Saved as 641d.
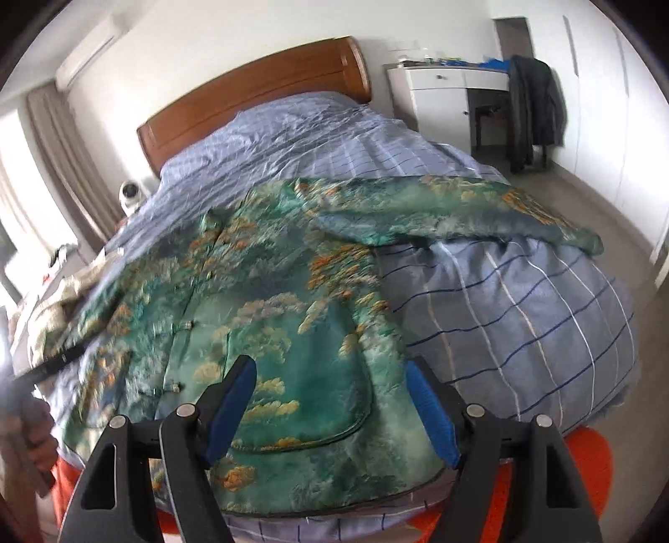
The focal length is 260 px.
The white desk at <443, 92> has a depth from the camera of 46.2 in.
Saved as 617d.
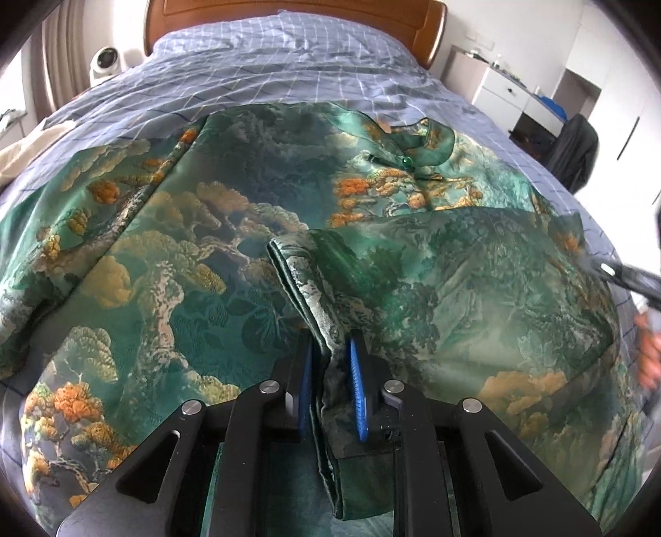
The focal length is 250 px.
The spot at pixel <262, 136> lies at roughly 7.2 in from the camera.
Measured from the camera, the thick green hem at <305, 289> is 4.3 in away.
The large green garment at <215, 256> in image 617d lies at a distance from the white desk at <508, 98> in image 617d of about 73.0 in.
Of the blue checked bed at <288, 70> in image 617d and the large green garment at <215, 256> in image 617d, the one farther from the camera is the blue checked bed.
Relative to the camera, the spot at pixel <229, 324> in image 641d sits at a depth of 11.2 in.
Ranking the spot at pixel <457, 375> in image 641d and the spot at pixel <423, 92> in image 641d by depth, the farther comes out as the spot at pixel <423, 92> in image 641d.
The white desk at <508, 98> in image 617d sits 39.7 in from the camera.
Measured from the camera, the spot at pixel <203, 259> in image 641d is 17.3 in away.
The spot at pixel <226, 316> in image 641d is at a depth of 11.7 in.
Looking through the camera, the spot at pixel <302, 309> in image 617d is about 4.3 in away.
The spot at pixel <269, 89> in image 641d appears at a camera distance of 52.6 in.
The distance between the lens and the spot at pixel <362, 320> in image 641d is 9.3 in.
